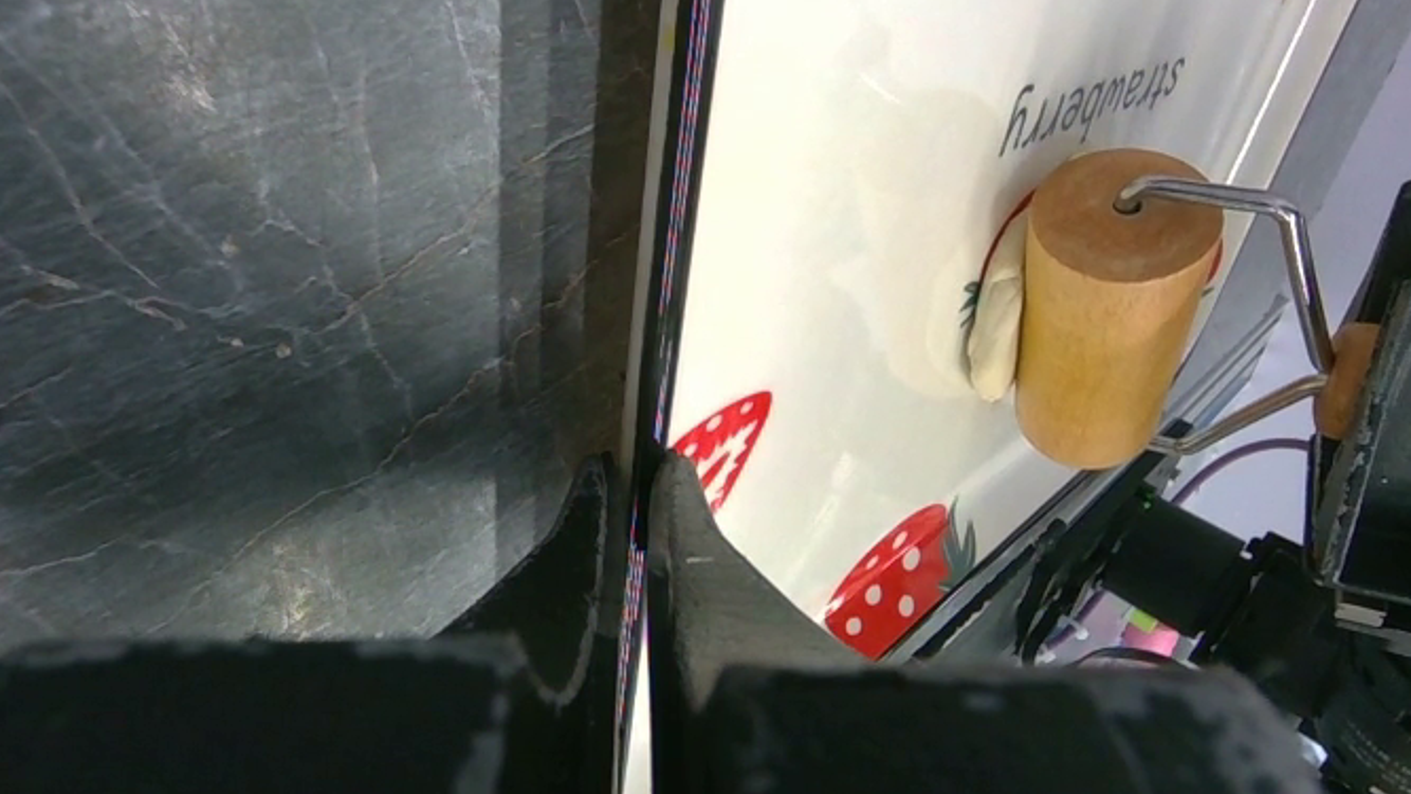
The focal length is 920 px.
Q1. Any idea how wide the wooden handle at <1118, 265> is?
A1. Approximately 1.5 in.

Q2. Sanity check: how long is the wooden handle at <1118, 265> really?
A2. Approximately 3.3 in.

